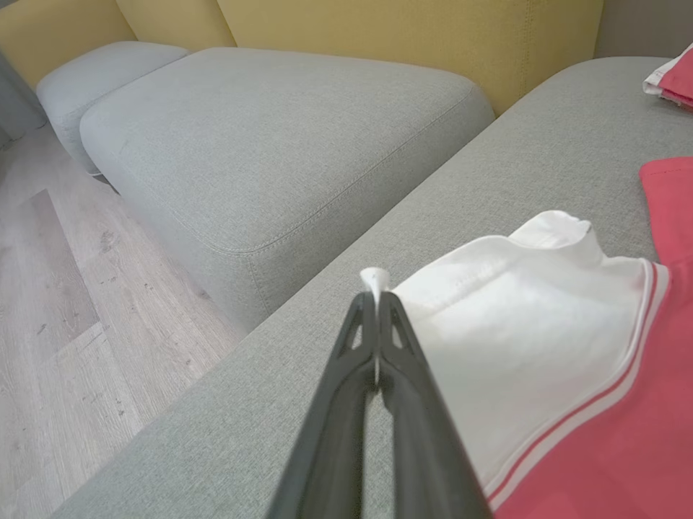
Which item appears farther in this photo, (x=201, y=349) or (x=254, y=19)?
(x=254, y=19)

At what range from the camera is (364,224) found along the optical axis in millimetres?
494

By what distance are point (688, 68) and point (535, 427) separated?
1.418 ft

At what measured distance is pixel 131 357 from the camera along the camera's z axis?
2.743 feet

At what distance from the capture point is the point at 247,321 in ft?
1.647

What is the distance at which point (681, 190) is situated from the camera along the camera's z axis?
0.237 m

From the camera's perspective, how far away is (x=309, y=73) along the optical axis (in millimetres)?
736

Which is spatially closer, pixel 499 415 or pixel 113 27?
pixel 499 415

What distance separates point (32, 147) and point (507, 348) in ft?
9.842

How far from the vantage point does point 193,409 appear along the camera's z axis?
0.911ft

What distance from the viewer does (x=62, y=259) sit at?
1229 millimetres

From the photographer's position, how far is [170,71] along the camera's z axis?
104.9 centimetres

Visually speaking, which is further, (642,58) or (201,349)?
(201,349)

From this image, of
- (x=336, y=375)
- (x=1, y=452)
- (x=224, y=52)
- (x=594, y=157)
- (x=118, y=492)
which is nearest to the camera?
(x=336, y=375)

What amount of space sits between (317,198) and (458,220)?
214mm

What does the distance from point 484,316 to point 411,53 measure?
0.768m

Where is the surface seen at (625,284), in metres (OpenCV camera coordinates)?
(0.112, 0.010, 0.131)

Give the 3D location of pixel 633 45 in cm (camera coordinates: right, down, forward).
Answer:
(59.2, -44.6, 67.6)

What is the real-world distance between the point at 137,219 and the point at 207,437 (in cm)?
123.0

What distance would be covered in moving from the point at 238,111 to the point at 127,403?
0.636 m

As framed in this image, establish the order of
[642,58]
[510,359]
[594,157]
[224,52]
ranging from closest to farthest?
1. [510,359]
2. [594,157]
3. [642,58]
4. [224,52]

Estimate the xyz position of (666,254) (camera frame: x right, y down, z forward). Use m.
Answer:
(0.216, -0.004, 0.217)

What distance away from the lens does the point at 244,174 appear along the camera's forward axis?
526 mm
